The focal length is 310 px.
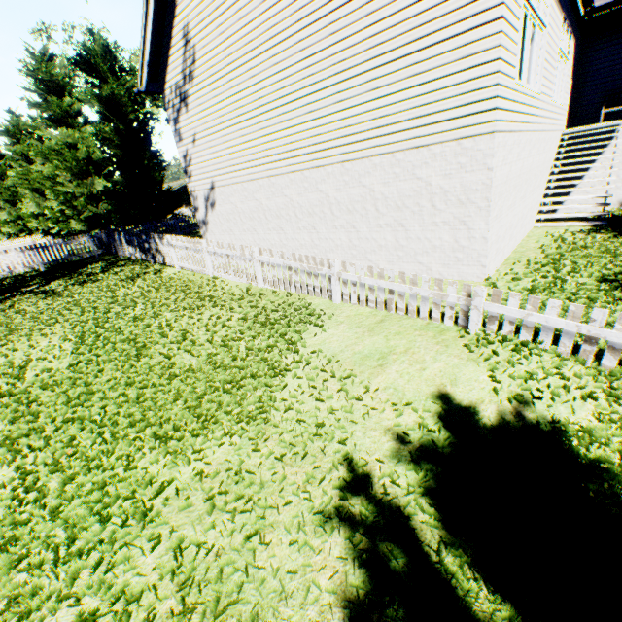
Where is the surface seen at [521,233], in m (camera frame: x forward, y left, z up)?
(8.48, -5.73, 2.11)

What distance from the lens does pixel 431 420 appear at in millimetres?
3377

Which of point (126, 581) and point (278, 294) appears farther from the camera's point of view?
point (278, 294)

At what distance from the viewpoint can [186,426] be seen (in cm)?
353

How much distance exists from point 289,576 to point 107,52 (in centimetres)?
2629

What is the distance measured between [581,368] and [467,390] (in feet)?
4.56

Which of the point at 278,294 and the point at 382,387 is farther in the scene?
the point at 278,294

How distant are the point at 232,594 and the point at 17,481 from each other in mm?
2701

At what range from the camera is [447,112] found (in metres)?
5.50

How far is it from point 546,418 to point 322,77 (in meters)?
7.42

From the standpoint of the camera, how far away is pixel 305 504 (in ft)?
8.68

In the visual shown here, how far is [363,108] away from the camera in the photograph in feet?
21.0

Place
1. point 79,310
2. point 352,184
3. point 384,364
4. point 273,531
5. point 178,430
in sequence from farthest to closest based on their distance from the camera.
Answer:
point 79,310 → point 352,184 → point 384,364 → point 178,430 → point 273,531

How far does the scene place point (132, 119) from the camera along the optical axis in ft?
63.3

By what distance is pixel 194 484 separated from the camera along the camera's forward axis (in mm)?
2930

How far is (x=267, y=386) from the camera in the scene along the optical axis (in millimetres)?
4023

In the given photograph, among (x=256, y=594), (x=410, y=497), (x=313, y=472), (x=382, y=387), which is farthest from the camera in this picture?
(x=382, y=387)

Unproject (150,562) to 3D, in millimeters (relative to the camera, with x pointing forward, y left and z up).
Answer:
(2354, 1217, -1901)

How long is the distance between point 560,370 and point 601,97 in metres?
15.5

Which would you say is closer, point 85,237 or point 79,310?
point 79,310

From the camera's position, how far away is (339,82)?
6.52 meters

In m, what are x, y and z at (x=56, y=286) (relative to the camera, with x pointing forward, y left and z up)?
(12.20, 9.97, 0.97)

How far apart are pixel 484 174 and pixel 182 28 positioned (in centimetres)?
932
